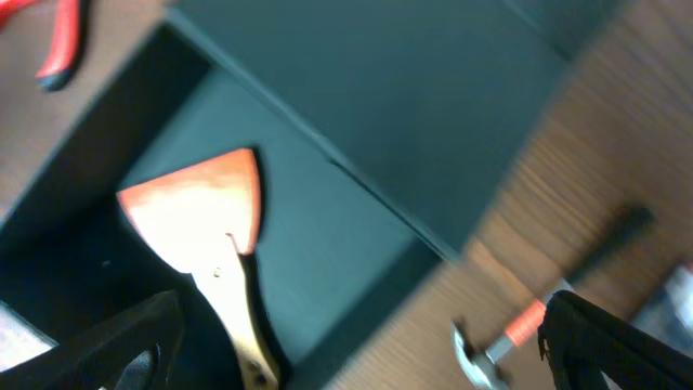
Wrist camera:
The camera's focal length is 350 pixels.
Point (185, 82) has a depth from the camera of 23.6cm.
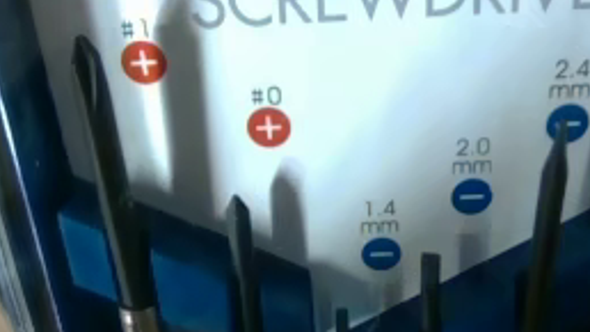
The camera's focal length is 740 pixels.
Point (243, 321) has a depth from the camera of 7.0cm.
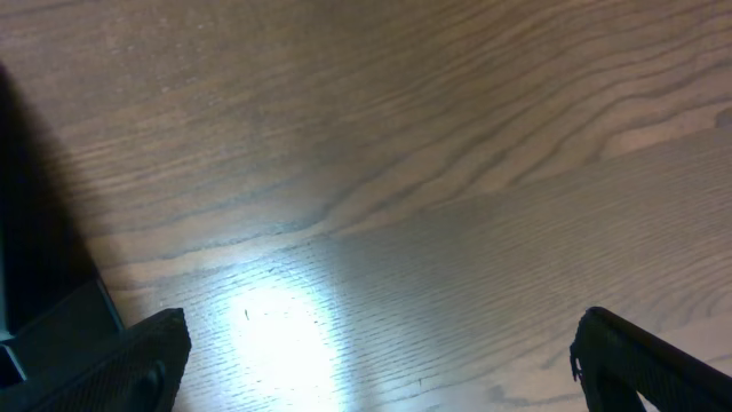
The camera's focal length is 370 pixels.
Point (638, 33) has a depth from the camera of 27.5cm.
